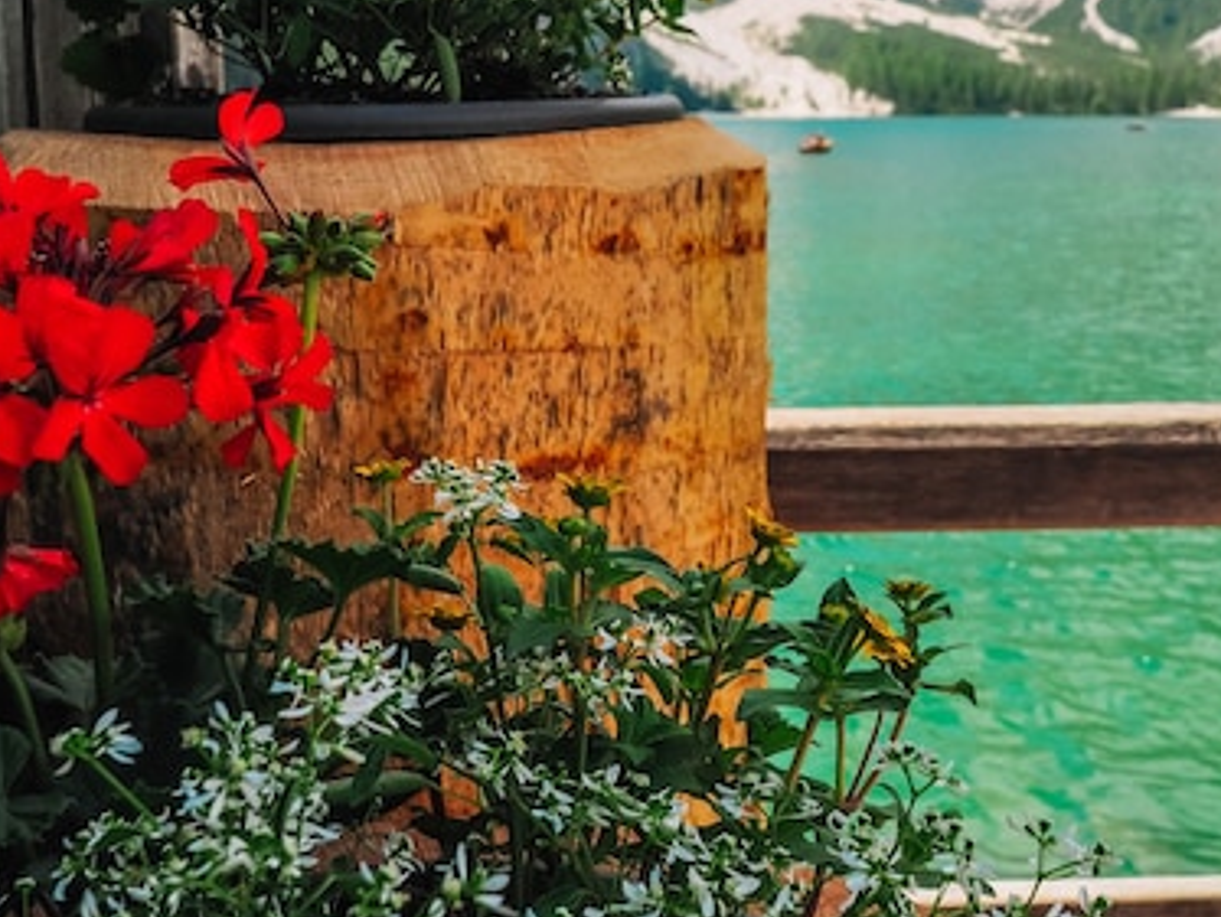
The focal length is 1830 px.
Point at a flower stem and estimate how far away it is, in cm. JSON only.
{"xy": [298, 409], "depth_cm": 76.7}
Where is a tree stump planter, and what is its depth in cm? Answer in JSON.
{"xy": [501, 327], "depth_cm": 91.3}
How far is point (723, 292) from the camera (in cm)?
99.4
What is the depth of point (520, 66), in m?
1.05
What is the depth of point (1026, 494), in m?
1.28
